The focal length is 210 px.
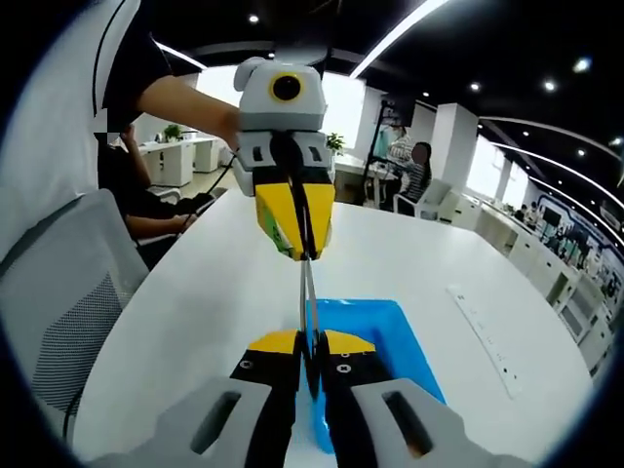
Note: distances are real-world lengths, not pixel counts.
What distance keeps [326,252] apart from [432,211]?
1880mm

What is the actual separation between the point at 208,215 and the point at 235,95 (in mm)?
4619

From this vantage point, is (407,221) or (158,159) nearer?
(407,221)

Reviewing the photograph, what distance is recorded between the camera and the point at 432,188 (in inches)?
68.79

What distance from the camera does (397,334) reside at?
0.219 m

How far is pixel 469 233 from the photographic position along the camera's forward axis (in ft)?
2.648

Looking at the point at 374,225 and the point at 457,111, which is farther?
the point at 457,111

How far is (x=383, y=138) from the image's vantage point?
1665 mm

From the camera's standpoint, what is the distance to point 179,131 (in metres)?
2.703

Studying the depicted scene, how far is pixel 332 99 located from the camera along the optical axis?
142.06 inches

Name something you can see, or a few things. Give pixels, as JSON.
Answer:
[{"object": "tweezers", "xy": [307, 293]}]

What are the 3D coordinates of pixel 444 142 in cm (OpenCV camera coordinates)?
(264.0, -193.7, 323.3)

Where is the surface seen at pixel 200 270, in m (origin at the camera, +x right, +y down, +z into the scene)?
(-0.184, 0.052, 0.296)

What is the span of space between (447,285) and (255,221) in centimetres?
47.4

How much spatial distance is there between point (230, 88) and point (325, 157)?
16.460 feet

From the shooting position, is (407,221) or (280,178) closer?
(280,178)

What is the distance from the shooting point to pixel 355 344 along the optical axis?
3.47 inches

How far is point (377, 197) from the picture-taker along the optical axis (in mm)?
2234
